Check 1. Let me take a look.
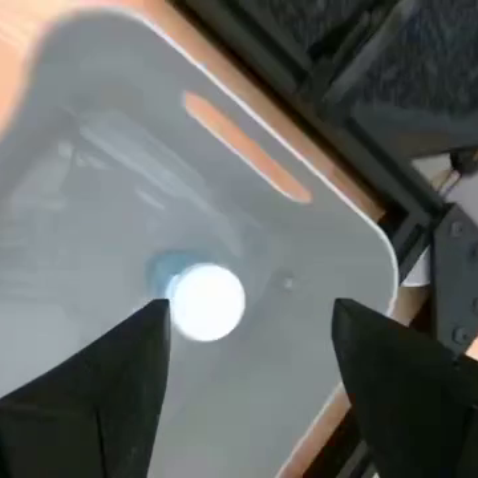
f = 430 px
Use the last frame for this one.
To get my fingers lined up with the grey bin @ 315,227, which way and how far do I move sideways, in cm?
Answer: 3.0 to the right
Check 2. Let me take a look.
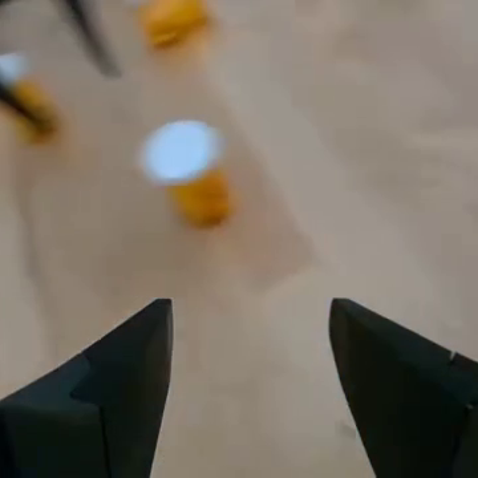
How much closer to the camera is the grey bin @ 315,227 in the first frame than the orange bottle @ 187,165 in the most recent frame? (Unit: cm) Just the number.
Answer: 8.7
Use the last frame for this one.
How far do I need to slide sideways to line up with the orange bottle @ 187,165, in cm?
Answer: 2.3 to the left
